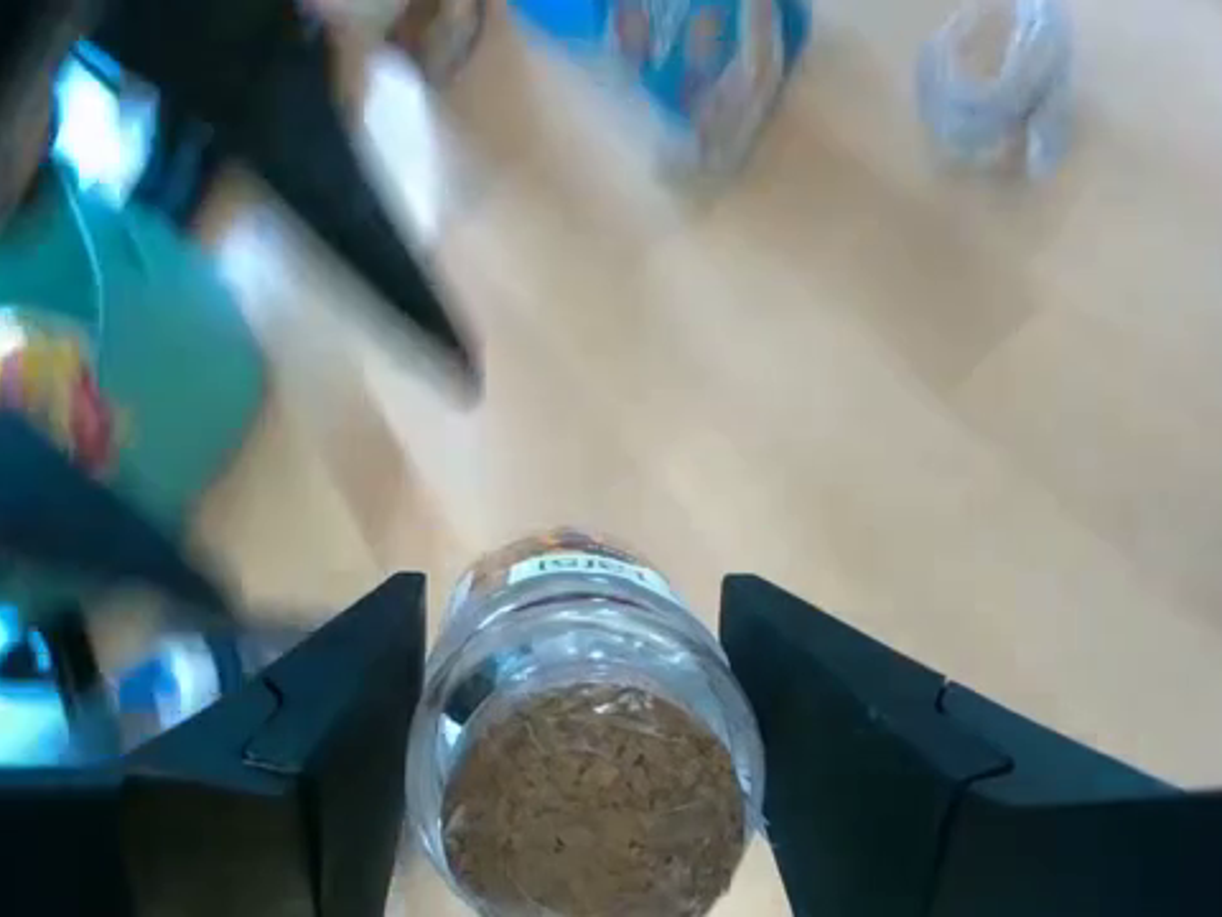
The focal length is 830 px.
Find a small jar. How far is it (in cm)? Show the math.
Pixel: (574, 648)
Edge pixels: (416, 722), (754, 722)
Size in pixels = 754 - 416 = 338 px
Physical size ≈ 3.4 cm
Distance from the camera = focal length * physical size / size in pixels = 830 * 3.4 / 338 = 8.3 cm
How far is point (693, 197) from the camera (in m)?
0.356
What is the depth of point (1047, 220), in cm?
27.6
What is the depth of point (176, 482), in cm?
49.3
